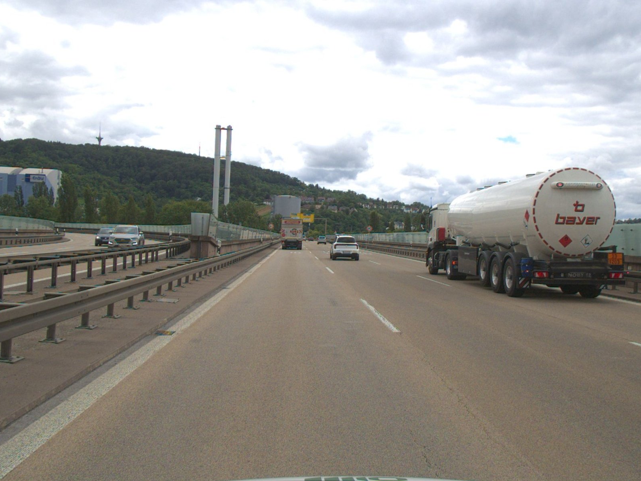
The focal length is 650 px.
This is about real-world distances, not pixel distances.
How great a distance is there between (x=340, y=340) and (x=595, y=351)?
11.9 feet

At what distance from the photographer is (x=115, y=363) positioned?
7819mm

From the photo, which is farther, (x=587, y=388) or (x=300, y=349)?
(x=300, y=349)

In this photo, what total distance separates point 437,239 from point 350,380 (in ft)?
72.2

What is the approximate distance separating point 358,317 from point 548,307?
205 inches

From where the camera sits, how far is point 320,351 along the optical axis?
28.9 feet

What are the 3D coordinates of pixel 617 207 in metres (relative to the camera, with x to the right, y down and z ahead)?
(7.47, -0.79, 16.22)

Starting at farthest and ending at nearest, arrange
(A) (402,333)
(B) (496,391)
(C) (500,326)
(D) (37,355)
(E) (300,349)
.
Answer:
(C) (500,326), (A) (402,333), (E) (300,349), (D) (37,355), (B) (496,391)

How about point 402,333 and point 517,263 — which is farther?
point 517,263

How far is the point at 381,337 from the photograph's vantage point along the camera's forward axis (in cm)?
1009

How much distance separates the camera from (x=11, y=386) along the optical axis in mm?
6162

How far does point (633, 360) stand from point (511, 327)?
3.02m

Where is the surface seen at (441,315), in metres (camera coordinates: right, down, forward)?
(2.44, 1.44, 13.08)

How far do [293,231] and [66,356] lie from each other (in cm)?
6858

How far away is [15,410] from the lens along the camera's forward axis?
211 inches

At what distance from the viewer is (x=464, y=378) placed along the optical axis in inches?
282

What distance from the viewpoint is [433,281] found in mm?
23684

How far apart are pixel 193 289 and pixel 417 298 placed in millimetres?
5853

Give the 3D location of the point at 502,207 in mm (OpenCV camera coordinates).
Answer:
(5455, -939, 19328)

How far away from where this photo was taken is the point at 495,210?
2002cm

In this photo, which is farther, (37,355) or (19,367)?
(37,355)

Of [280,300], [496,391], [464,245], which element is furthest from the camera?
[464,245]

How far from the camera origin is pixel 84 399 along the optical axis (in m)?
6.08
